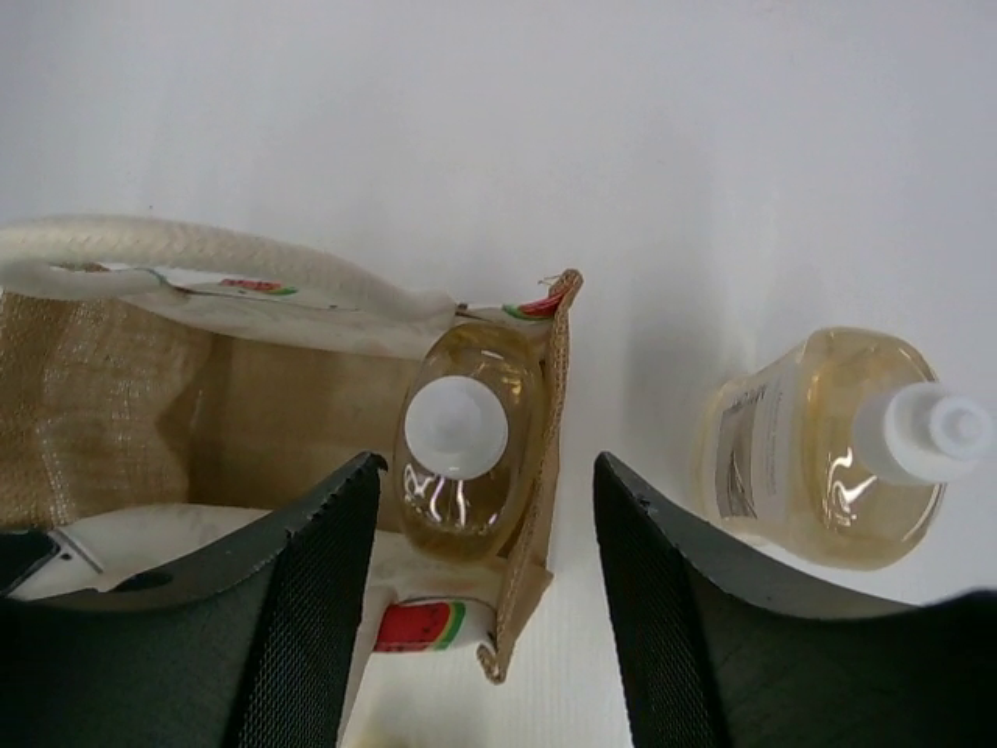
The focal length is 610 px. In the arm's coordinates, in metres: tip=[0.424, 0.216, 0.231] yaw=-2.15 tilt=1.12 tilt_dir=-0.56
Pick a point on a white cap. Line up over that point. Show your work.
White cap: pixel (461, 454)
Spot straight below the gripper: (490, 475)
Error right in the image ≈ -0.008 m
Error up in the image ≈ 0.005 m
Image right, in the arm's axes = (cos(yaw), sin(yaw)) = (cos(-2.15), sin(-2.15)) = (-0.547, -0.837)
Image up, in the arm's axes = (-sin(yaw), cos(yaw)) = (0.837, -0.547)
Move = error right · image right + error up · image up = -0.008 · (-0.547, -0.837) + 0.005 · (0.837, -0.547) = (0.009, 0.004) m
Goal = tip + move = (0.424, 0.216) + (0.009, 0.004) = (0.433, 0.220) m
Length of the move = √(0.009² + 0.004²) = 0.010 m
Lined up before moving (within 0.02 m)? 0.010 < 0.02, so yes
